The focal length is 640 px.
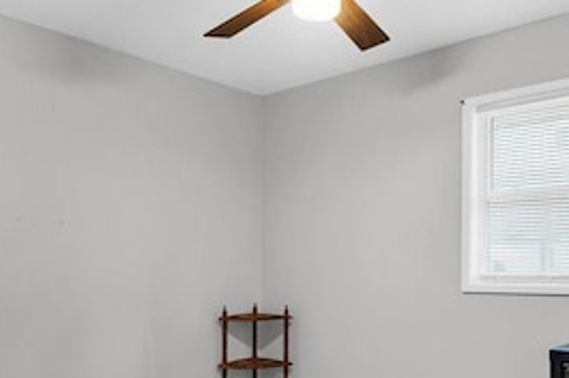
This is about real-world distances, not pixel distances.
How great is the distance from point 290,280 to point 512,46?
7.57 feet

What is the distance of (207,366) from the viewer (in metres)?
4.63

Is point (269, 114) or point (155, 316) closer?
point (155, 316)

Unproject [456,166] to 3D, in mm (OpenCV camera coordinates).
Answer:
(1094, -132, 4001)

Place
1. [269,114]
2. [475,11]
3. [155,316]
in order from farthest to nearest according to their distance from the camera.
[269,114] → [155,316] → [475,11]

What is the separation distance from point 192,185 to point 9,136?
4.23 ft

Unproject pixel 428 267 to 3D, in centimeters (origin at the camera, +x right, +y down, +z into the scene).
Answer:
(95, 52, 407)

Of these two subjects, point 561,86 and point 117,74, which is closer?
point 561,86

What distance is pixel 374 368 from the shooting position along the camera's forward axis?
4.27 metres

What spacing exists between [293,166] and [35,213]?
1938 millimetres

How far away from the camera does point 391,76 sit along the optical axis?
14.6 feet

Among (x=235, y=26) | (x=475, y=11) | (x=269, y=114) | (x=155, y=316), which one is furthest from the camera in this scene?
(x=269, y=114)

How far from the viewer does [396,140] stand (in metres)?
4.38

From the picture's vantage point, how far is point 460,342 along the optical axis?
151 inches

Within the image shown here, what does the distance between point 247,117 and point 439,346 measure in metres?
2.39

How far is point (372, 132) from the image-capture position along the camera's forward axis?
4527mm

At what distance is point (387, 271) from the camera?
169 inches

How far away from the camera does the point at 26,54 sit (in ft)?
12.9

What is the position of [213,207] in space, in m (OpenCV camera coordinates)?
(-0.51, 0.16, 4.85)

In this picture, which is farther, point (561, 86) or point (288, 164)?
point (288, 164)

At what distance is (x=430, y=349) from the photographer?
3979 millimetres

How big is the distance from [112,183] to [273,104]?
5.15ft

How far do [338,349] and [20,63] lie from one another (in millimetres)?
2697
